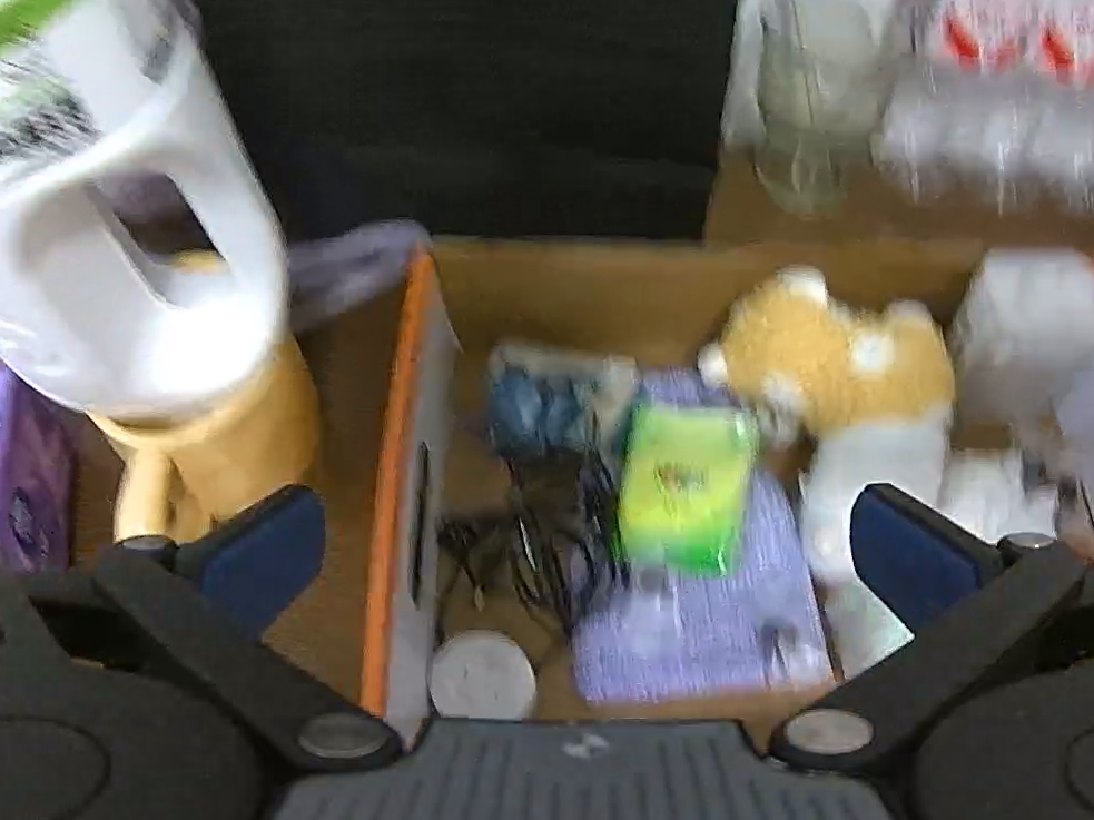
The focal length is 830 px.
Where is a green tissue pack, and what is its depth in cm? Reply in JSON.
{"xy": [682, 478], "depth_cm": 32.1}
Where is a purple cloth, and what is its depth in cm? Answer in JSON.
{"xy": [693, 623], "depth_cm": 30.2}
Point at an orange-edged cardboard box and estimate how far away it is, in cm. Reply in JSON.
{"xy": [397, 467], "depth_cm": 28.3}
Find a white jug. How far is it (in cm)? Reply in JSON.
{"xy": [25, 156], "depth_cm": 18.6}
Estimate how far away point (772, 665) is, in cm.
28.7
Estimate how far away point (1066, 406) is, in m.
0.368
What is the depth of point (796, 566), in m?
0.308
